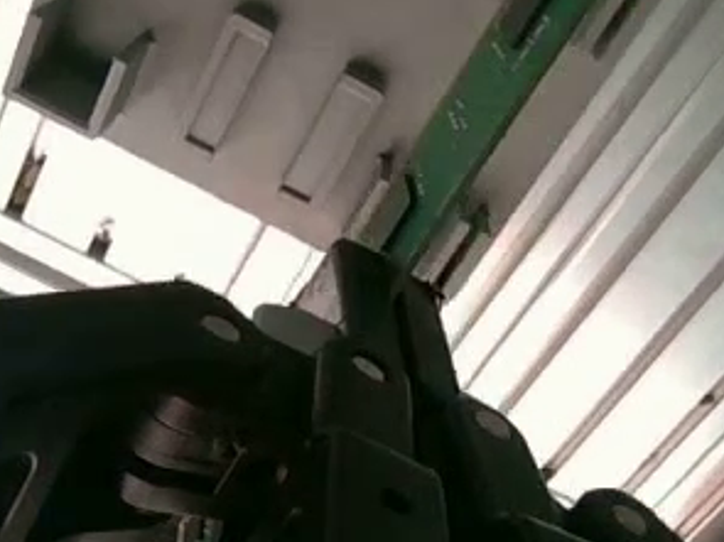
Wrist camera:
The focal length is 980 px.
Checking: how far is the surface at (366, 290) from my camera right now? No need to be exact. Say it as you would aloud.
Fifteen centimetres

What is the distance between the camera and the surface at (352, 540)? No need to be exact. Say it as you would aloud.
Eight centimetres

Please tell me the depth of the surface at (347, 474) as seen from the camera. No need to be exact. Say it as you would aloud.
Nine centimetres

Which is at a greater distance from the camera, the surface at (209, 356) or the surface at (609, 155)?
The surface at (609, 155)

